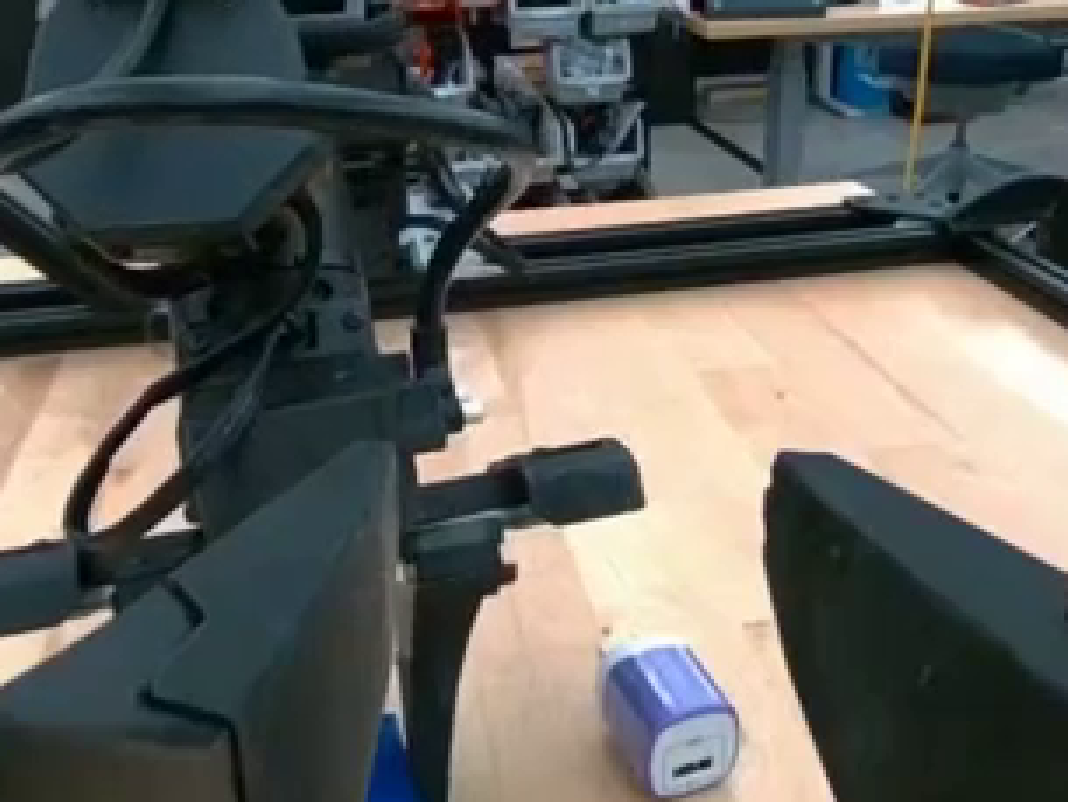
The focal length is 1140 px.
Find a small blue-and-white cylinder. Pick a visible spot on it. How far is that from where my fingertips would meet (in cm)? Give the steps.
Where the fingertips would meet: pixel (578, 484), depth ≈ 10.9 cm
Small blue-and-white cylinder: pixel (667, 716), depth ≈ 31.0 cm
Forward = object depth − fingertip depth = 31.0 − 10.9 = 20.1 cm
Right of the fingertips ≈ 4.4 cm
Down from the fingertips ≈ 9.8 cm
Total distance = √(forward² + right² + down²) = √(20.1² + 4.4² + 9.8²) = 22.8 cm
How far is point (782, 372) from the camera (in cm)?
56.9
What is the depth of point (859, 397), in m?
0.54
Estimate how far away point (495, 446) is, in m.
0.52
